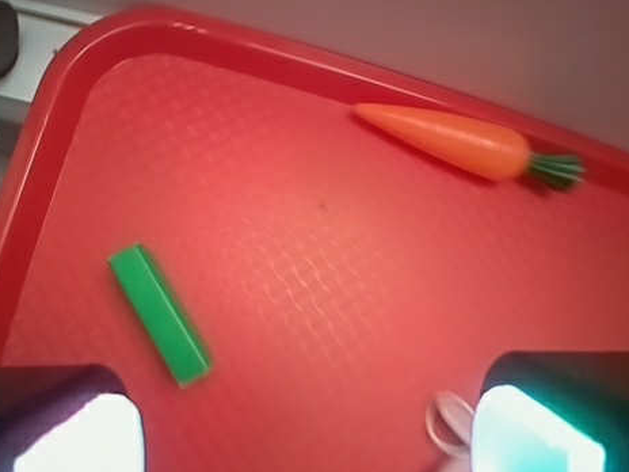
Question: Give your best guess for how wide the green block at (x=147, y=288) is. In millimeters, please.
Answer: 17 millimeters.

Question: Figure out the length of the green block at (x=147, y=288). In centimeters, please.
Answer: 6.2 centimeters.

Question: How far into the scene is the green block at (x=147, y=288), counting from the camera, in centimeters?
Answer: 19.1 centimeters.

